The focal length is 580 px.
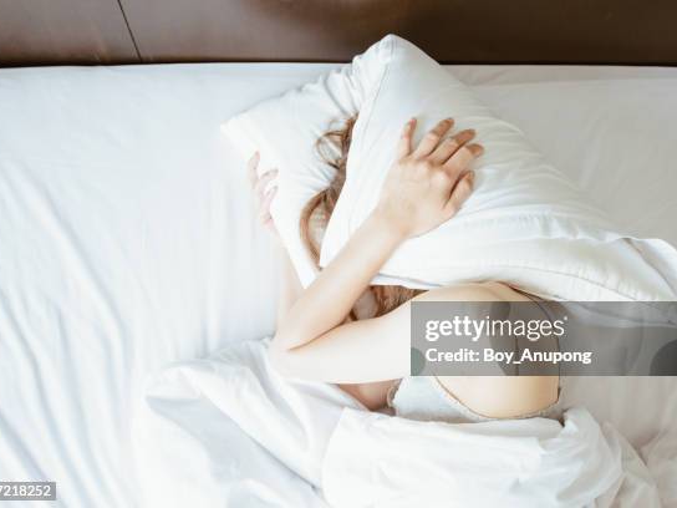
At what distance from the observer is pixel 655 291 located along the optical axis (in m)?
0.68

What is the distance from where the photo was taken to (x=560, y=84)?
3.67 ft

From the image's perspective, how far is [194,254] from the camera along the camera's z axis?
966 mm

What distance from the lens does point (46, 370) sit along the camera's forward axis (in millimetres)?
884

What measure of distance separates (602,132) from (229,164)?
0.69 metres

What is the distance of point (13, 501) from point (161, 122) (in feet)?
2.11

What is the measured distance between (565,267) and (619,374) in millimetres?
344

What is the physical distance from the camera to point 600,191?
101 centimetres

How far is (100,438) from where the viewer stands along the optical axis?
852 millimetres

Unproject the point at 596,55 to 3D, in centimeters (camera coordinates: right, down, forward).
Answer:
(53, -40, 117)

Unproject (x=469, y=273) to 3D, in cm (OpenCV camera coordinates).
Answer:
(15, 2, 68)

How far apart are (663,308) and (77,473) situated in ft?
2.71

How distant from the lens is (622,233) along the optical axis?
0.67 meters

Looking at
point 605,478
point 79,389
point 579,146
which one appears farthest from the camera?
point 579,146

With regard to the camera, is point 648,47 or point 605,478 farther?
point 648,47

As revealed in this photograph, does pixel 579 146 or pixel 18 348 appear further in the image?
pixel 579 146

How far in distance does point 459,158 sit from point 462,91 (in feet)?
0.64

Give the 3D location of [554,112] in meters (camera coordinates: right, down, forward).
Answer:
(0.41, -0.27, 1.08)

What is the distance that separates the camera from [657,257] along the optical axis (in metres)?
0.70

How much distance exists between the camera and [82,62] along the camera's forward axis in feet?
3.76

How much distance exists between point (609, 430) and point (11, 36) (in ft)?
4.05

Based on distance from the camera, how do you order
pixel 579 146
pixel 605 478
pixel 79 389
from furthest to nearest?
pixel 579 146
pixel 79 389
pixel 605 478

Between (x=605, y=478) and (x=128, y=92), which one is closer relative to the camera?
(x=605, y=478)
